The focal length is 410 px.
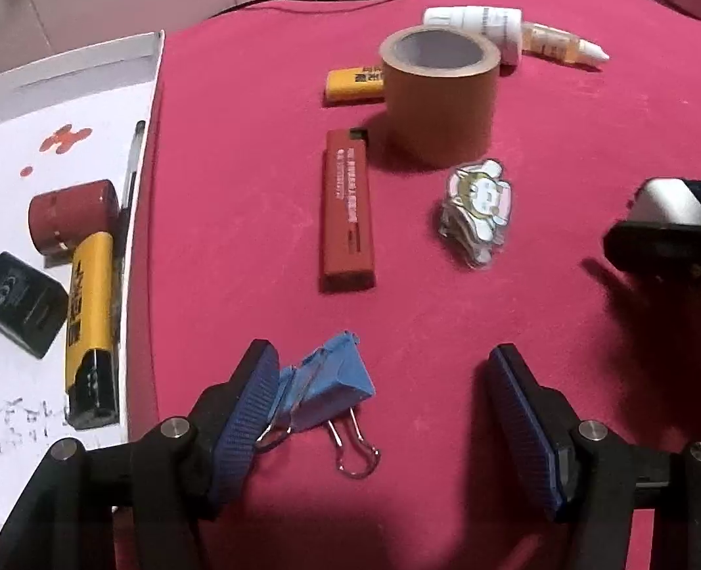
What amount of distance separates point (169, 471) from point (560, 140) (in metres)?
0.205

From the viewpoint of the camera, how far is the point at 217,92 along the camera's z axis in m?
0.236

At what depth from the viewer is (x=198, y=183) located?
0.188 meters

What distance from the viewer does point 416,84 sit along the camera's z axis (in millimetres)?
139

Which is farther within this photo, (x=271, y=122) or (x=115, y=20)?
(x=115, y=20)

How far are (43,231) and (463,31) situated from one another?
0.205 meters

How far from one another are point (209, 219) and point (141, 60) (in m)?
0.179

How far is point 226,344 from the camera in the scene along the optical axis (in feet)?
0.460

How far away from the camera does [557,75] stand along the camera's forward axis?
203 millimetres

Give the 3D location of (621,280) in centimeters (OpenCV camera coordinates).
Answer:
(10.3, 0.0, 13.0)

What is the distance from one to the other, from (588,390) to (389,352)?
0.223ft

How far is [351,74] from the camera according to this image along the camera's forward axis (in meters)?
0.201

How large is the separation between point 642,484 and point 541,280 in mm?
89

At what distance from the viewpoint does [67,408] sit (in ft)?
0.377

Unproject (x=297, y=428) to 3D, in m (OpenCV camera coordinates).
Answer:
(-0.016, 0.044, 0.118)

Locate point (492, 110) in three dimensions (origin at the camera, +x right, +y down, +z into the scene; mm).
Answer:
(61, -75, 157)

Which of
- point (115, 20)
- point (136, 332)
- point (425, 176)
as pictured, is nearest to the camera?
point (136, 332)

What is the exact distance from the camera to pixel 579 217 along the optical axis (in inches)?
5.82

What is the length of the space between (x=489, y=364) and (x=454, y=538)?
0.176ft

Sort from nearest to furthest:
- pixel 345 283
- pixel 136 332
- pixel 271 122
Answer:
pixel 136 332
pixel 345 283
pixel 271 122

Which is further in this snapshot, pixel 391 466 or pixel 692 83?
pixel 692 83

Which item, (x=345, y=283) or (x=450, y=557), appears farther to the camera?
(x=345, y=283)

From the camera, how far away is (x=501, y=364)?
105 mm
